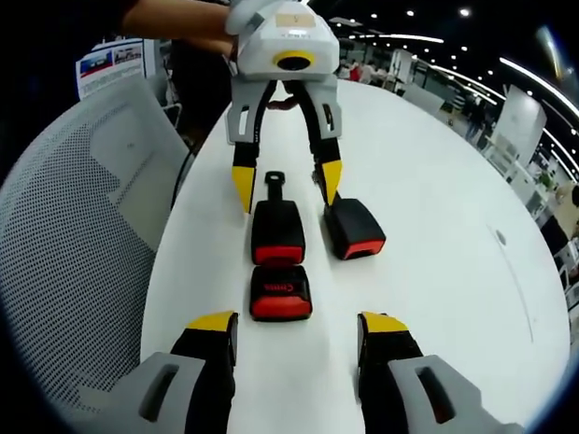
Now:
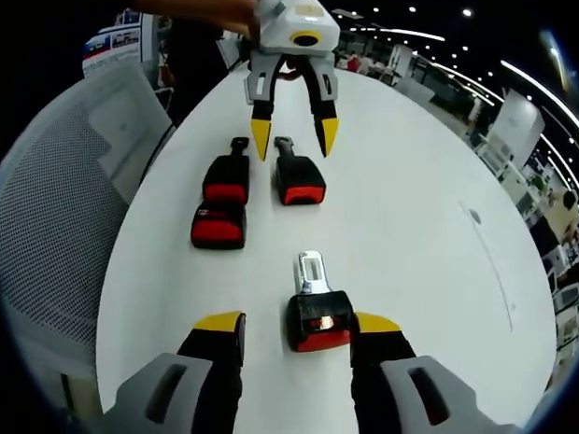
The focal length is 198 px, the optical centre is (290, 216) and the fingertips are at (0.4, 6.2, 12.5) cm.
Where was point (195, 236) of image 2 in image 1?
[258, 312]
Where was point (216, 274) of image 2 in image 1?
[283, 347]
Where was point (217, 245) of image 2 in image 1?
[282, 318]
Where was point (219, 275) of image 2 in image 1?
[287, 347]
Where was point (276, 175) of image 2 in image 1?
[329, 224]
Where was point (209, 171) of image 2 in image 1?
[254, 225]
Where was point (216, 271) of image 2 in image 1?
[282, 343]
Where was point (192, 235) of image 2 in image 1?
[252, 308]
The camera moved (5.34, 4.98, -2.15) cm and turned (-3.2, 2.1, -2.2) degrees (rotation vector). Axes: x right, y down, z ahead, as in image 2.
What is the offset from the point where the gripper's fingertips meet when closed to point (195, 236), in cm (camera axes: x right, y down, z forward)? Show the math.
In image 1: (258, 312)
Lens distortion: too large to triangulate
Depth ≈ 16.7 cm
Right of the camera ≈ -8.7 cm
Down from the camera ≈ 1.8 cm
Offset = (right, down, depth) − fingertips = (-8.7, 1.8, 16.7) − (0.4, 6.2, 12.5) = (-9.1, -4.4, 4.2) cm
Is that point where the fingertips would close? no
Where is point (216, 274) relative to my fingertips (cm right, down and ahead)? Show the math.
In image 1: (283, 347)
Lens distortion: too large to triangulate
Depth ≈ 17.0 cm
Right of the camera ≈ -6.9 cm
Down from the camera ≈ 5.4 cm
Offset = (right, down, depth) − fingertips = (-6.9, 5.4, 17.0) − (0.4, 6.2, 12.5) = (-7.3, -0.8, 4.5) cm
Is that point where the fingertips would close? no
